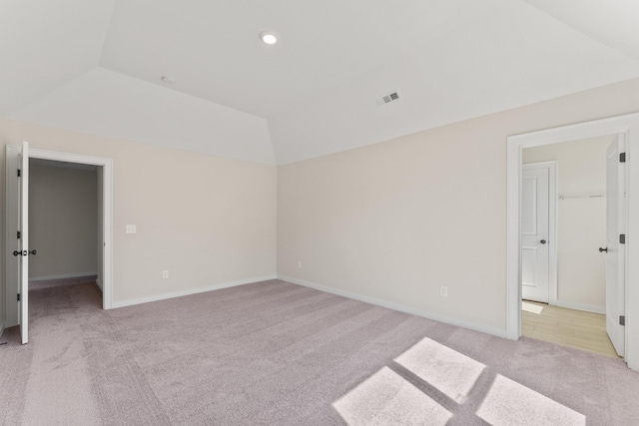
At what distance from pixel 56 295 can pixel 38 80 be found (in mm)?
3602

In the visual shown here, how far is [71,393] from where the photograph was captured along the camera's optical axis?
2.00 metres

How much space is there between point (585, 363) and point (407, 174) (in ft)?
8.43

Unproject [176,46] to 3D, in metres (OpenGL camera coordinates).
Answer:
(-1.42, 1.65, -2.75)

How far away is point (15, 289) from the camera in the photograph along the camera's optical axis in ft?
10.9

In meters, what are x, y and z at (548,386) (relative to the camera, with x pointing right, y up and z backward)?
(1.73, -1.32, -2.10)

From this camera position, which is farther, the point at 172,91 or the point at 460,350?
the point at 172,91

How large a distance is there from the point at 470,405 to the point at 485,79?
289cm

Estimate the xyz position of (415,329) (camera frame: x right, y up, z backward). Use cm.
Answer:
(111, -135, -321)

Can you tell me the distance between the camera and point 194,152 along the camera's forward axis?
15.6 feet

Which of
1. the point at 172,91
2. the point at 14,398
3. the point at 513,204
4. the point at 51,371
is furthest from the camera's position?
the point at 172,91

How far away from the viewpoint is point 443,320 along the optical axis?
3.43 meters

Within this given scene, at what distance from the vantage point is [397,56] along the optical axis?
2904 mm

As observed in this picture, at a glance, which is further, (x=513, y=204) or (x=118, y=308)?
(x=118, y=308)

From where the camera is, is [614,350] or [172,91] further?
[172,91]

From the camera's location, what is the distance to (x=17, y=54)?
222cm

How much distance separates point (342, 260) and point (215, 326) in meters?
2.20

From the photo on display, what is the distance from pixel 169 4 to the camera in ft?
7.28

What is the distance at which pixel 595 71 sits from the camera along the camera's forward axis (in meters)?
2.39

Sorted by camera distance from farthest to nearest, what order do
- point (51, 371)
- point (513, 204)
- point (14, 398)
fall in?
1. point (513, 204)
2. point (51, 371)
3. point (14, 398)

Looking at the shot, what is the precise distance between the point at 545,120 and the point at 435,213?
143cm

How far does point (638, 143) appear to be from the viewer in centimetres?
232

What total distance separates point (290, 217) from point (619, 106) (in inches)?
184
